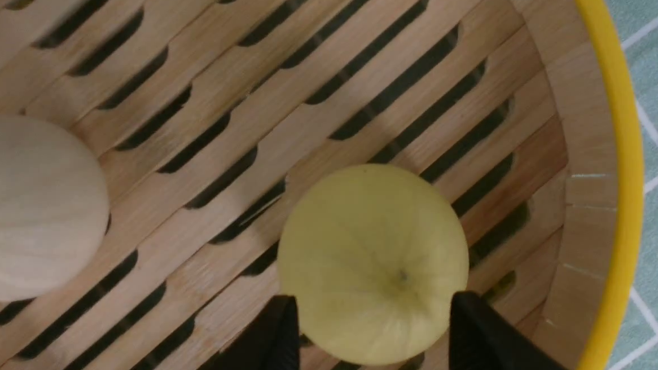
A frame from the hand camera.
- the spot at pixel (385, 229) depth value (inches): 5.5
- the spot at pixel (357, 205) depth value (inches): 5.7
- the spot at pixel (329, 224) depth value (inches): 5.7
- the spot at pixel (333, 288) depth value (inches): 5.5
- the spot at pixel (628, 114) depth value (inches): 5.9
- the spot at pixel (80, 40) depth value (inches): 7.1
